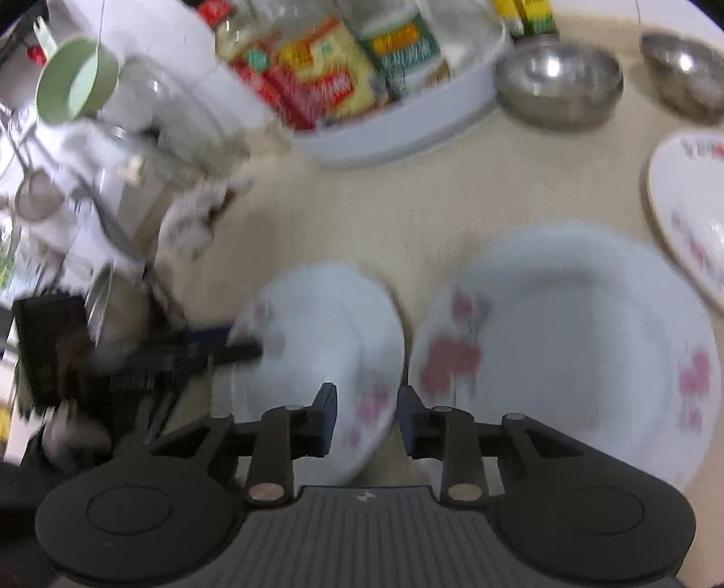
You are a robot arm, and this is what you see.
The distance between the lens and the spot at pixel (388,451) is 19.1 cm.
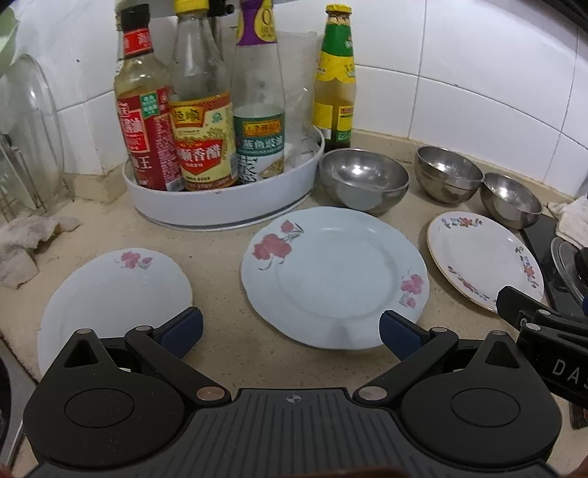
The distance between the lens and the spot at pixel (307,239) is 29.1 cm.
